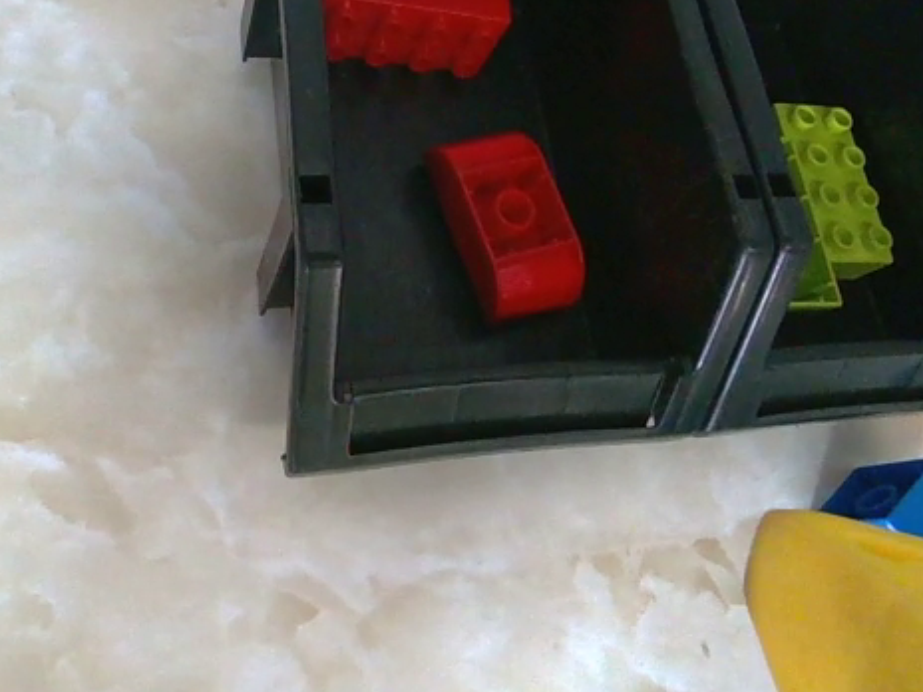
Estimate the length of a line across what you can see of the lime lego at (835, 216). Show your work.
Physical size ≈ 6.4 cm
Edges: (828, 108), (840, 279)
Size in the image = √((840 - 828)² + (279 - 108)²) = 171 px
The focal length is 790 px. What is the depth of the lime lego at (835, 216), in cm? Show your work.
Depth = focal length × physical size / size in the image = 790 × 6.4 / 171 = 29.6 cm
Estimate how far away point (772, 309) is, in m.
0.205
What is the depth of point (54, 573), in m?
0.204
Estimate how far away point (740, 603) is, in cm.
24.2
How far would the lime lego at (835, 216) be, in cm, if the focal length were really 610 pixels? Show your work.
Depth = focal length × physical size / size in the image = 610 × 6.4 / 171 = 22.8 cm
